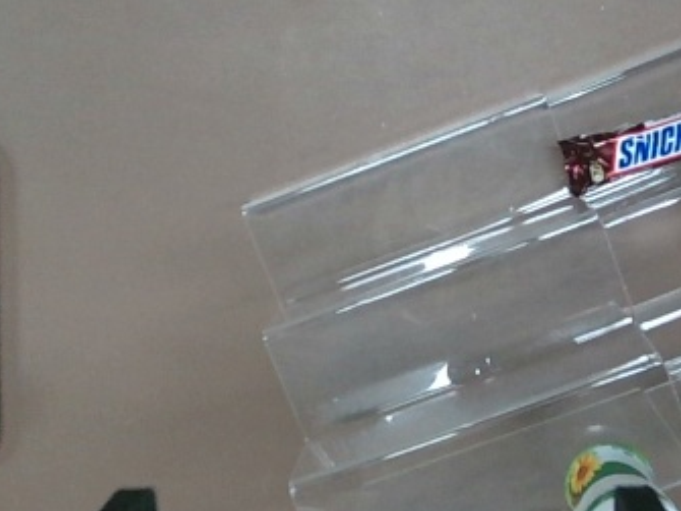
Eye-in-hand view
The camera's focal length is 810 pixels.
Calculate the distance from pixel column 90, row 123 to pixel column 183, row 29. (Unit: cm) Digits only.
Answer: 9.5
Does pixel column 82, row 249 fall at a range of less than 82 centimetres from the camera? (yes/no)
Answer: yes
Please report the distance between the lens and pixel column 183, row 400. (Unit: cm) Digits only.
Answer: 62.7
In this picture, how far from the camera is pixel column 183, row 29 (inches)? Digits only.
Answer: 22.8
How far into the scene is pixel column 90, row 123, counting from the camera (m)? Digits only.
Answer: 0.599
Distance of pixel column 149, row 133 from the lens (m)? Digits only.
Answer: 0.594
